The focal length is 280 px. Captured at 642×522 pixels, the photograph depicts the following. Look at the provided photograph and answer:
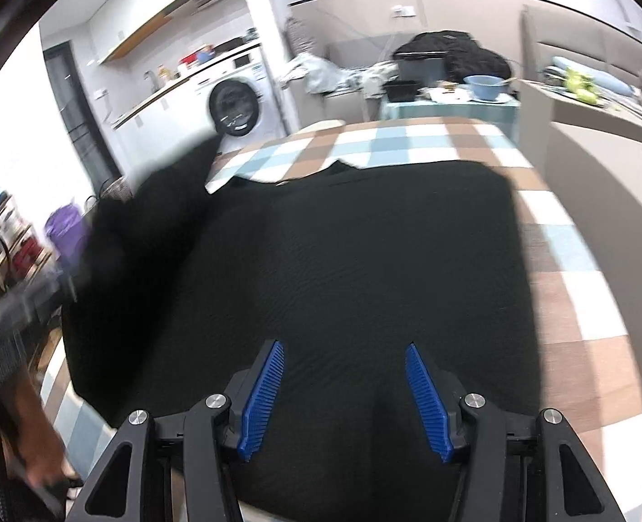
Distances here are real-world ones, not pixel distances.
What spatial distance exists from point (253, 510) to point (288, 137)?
657 millimetres

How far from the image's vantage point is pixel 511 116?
86.8cm

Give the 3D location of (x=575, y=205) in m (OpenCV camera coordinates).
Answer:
(0.331, -0.083, 0.247)

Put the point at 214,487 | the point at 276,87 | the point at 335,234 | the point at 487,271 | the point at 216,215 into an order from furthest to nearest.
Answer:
the point at 276,87 → the point at 216,215 → the point at 335,234 → the point at 487,271 → the point at 214,487

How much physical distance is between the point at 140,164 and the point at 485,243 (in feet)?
11.22

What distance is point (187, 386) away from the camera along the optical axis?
179 millimetres

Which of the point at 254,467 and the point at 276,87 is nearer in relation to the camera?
the point at 254,467

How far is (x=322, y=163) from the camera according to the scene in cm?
43.5

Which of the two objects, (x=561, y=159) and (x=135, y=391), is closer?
(x=135, y=391)

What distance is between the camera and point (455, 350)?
0.15m

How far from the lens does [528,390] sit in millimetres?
111

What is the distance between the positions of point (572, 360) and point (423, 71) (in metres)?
1.39

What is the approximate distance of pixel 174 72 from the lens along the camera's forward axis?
205.8cm

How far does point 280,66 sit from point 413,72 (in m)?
1.07

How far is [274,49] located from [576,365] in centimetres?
223.4

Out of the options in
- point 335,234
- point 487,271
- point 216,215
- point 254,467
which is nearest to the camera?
point 254,467

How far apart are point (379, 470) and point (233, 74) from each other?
2.36 meters

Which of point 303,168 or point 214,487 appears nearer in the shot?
point 214,487

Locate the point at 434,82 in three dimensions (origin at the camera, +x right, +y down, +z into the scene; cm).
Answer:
(51.7, -86.6, 105.5)

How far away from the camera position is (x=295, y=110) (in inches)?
67.47

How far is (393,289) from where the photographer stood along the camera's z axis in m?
0.19

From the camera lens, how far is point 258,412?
0.252 ft

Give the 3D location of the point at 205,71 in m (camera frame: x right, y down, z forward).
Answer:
(-0.966, -1.542, 1.746)
